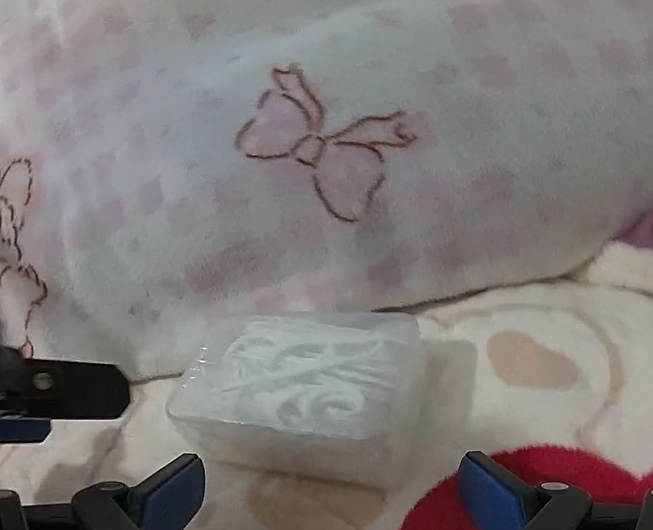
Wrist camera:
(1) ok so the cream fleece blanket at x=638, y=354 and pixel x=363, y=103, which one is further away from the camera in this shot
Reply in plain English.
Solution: Of the cream fleece blanket at x=638, y=354 and pixel x=363, y=103, the more distant from the viewpoint is pixel x=363, y=103.
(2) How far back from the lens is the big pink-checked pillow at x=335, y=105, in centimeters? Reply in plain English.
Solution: From the lens, the big pink-checked pillow at x=335, y=105 is about 20.6 centimeters away.
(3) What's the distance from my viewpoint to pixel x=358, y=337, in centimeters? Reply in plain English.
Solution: The camera is separated from pixel x=358, y=337 by 18.8 centimeters.
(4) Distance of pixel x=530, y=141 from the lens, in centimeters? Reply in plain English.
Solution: The camera sees pixel x=530, y=141 at a depth of 19.2 centimeters.
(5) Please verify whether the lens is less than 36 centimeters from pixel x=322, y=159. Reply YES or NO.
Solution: YES.
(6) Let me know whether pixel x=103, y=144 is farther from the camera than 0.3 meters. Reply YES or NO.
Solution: NO.
